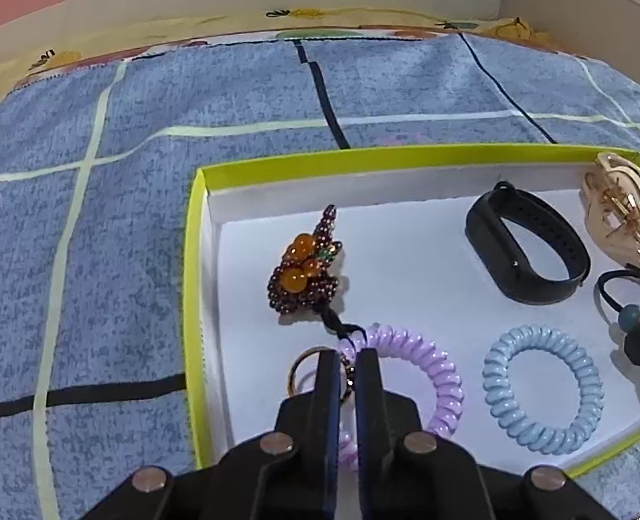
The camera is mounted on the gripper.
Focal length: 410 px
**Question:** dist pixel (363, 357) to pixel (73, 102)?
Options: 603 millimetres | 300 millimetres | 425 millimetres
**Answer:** 300 millimetres

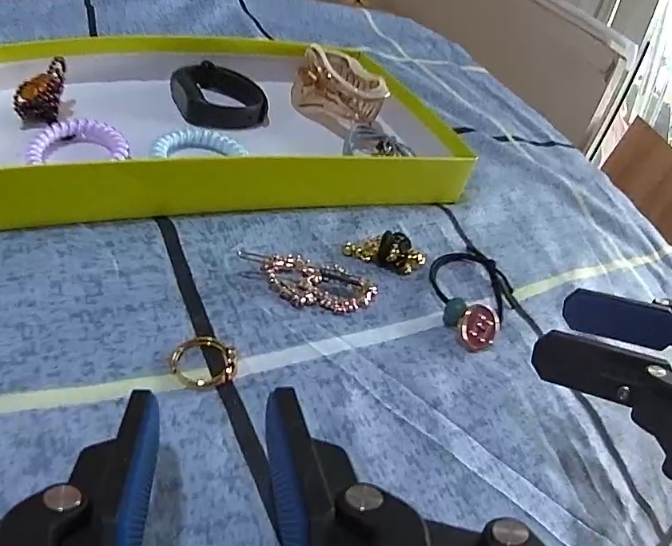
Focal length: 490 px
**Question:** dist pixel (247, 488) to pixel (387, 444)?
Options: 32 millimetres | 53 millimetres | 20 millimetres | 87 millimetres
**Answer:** 53 millimetres

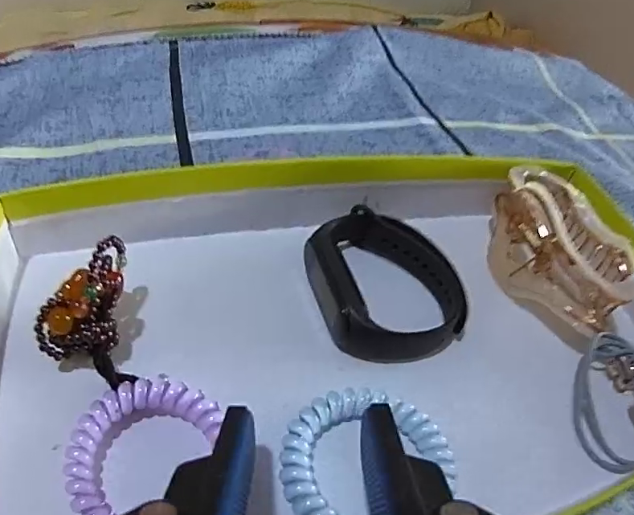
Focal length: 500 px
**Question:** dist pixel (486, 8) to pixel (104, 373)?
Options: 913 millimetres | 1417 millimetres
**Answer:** 1417 millimetres

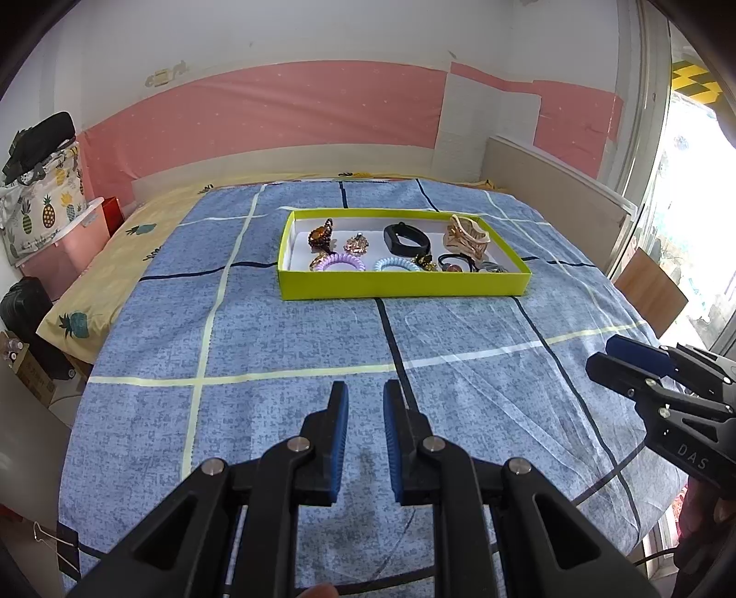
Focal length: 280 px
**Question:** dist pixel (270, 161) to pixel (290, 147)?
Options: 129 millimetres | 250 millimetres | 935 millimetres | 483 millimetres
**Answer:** 129 millimetres

